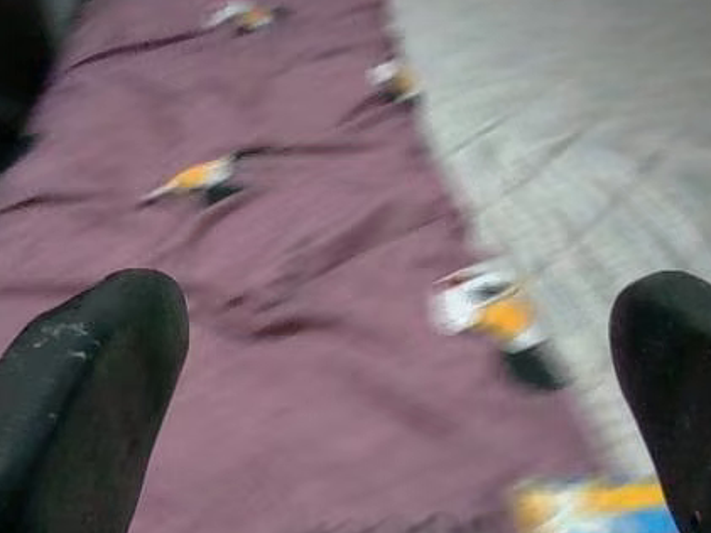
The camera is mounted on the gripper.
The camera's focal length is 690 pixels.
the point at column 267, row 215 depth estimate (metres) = 0.61
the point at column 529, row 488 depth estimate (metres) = 0.36
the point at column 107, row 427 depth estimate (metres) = 0.07
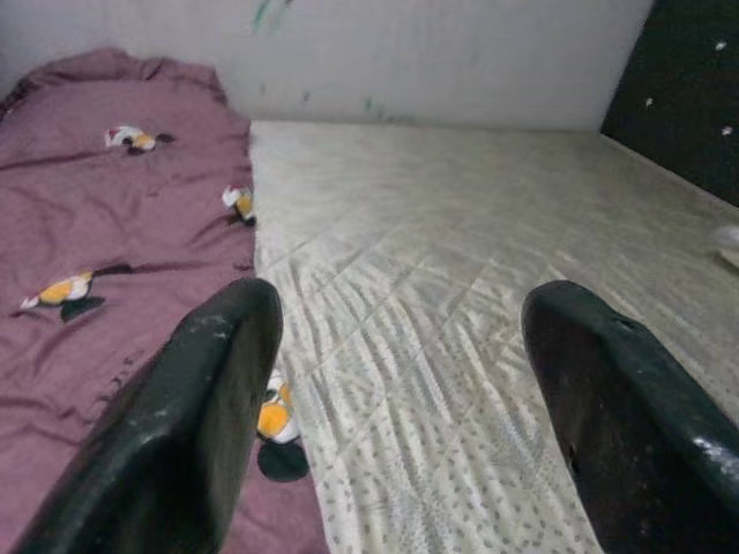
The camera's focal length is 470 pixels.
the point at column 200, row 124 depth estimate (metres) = 1.04
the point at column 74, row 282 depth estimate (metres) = 0.62
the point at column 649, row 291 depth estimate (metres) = 0.84
